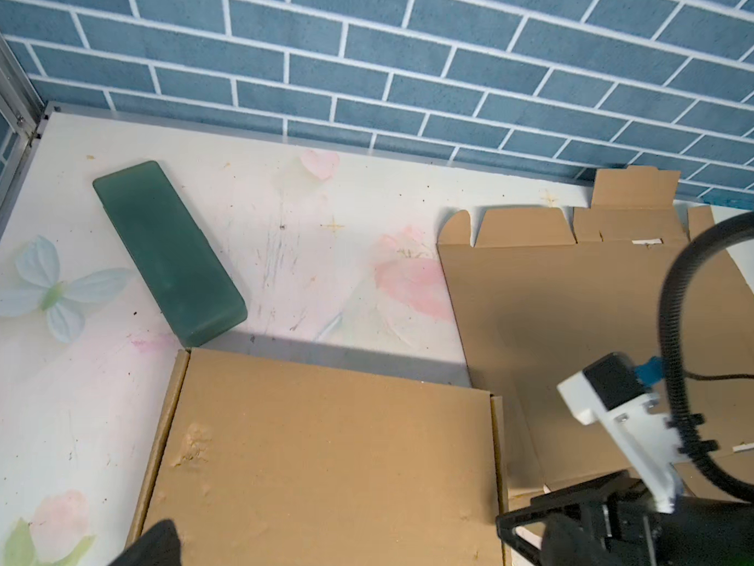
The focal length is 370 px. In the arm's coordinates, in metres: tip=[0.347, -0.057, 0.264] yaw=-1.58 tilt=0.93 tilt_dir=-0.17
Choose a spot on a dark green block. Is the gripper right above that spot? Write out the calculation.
Dark green block: pixel (171, 252)
Where the gripper would land: (295, 519)
Error right in the image ~ -0.136 m
Error up in the image ~ 0.222 m
Image right, in the arm's axes = (cos(yaw), sin(yaw)) = (cos(-1.58), sin(-1.58)) = (-0.009, -1.000)
Image up, in the arm's axes = (-sin(yaw), cos(yaw)) = (1.000, -0.009)
Move = error right * image right + error up * image up = -0.136 * (-0.009, -1.000) + 0.222 * (1.000, -0.009) = (0.223, 0.134) m
New position = tip + move = (0.347, -0.057) + (0.223, 0.134) = (0.570, 0.077) m
Distance to move = sqrt(0.223**2 + 0.134**2) = 0.260 m
Lined up (within 0.02 m)? 0.260 >= 0.02, so no
